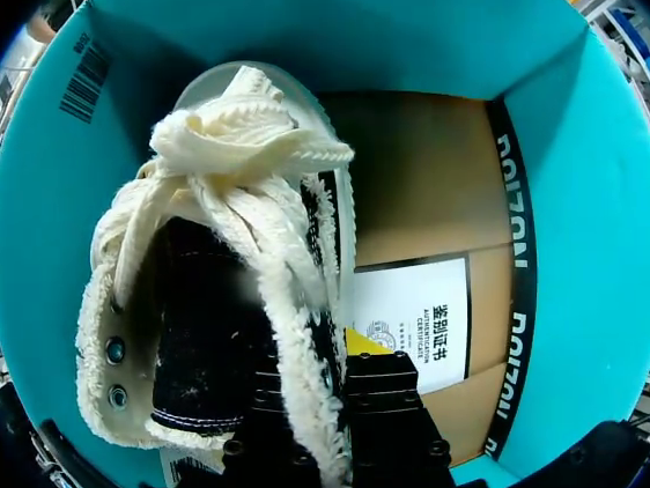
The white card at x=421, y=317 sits 6.6 in from the camera.
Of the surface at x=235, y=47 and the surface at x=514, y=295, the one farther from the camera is the surface at x=514, y=295.
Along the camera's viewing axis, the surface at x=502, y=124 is 6.1 in out.
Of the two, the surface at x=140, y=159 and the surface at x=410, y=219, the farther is the surface at x=410, y=219.
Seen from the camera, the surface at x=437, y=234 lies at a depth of 6.7 in.
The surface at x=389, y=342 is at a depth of 6.6 in.
